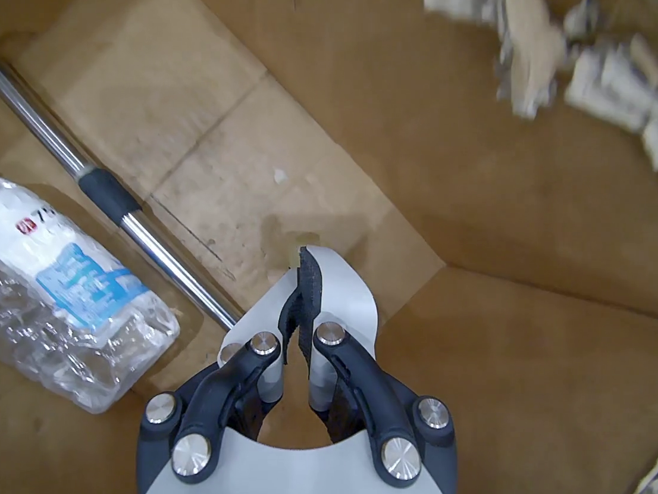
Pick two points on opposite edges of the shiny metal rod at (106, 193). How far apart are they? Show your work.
Physical span ≈ 1.9 cm
Edge pixels: (95, 204), (118, 182)
Span in the image = √((118 - 95)² + (204 - 182)²) = 32 px
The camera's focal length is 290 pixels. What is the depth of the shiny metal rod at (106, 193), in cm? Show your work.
Depth = focal length × physical span / span in the image = 290 × 1.9 / 32 = 17.2 cm
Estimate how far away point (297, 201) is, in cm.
19.8
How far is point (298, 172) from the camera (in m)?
0.194
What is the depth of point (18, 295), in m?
0.145
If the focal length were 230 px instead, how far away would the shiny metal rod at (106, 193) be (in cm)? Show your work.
Depth = focal length × physical span / span in the image = 230 × 1.9 / 32 = 13.7 cm
